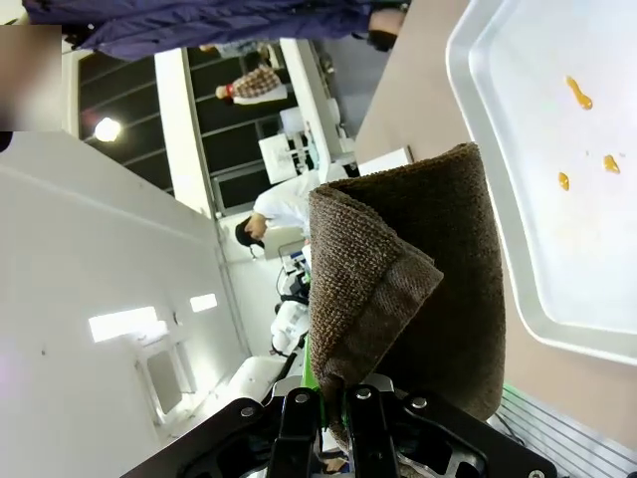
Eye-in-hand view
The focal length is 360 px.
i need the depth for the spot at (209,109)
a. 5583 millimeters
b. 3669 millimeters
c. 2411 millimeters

a

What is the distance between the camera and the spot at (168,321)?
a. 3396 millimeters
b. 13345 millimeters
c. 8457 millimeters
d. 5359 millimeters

a

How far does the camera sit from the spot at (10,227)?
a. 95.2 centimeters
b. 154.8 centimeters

b

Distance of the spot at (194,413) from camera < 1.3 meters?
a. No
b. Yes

a

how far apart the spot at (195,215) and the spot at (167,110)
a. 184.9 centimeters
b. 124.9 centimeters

a

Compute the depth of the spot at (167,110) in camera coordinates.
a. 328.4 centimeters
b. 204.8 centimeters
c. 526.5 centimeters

c

